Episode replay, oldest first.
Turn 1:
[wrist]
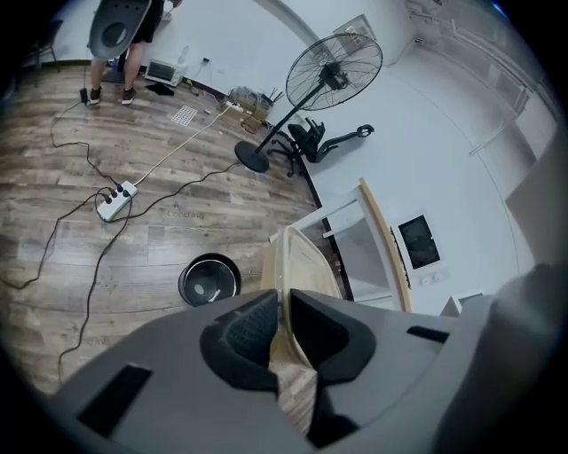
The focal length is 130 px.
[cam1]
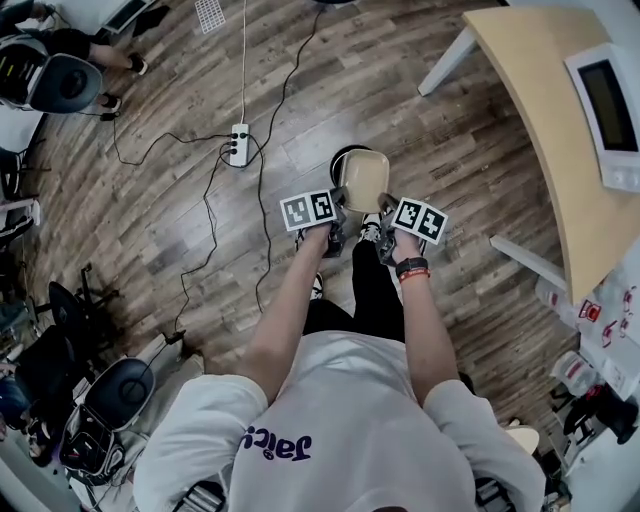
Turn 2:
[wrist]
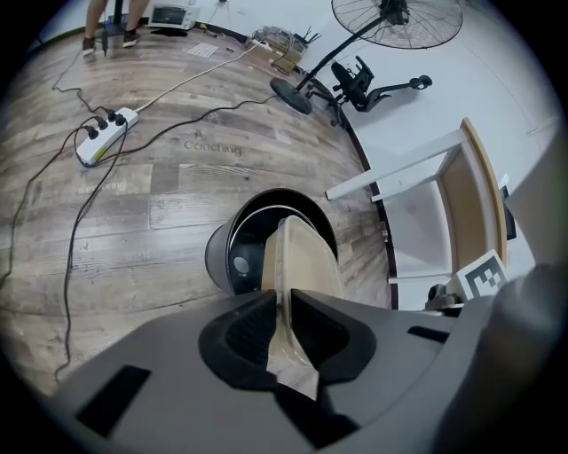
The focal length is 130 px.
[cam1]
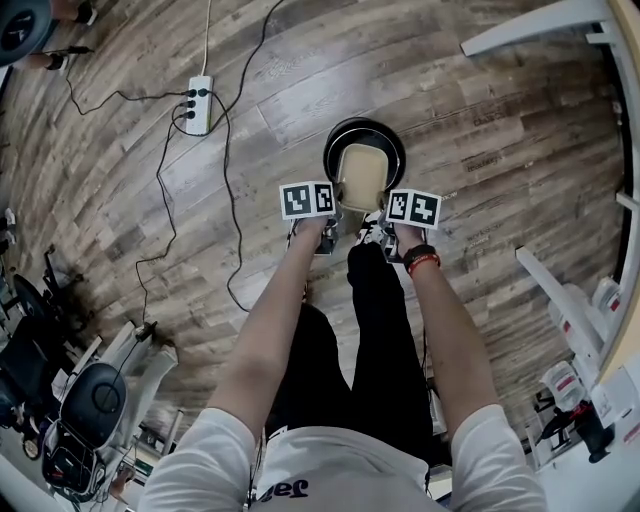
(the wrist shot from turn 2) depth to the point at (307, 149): 764 mm
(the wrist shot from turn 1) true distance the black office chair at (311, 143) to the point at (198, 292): 1804 mm
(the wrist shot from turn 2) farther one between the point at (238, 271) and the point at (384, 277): The point at (384, 277)
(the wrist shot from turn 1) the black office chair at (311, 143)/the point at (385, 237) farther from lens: The black office chair at (311, 143)
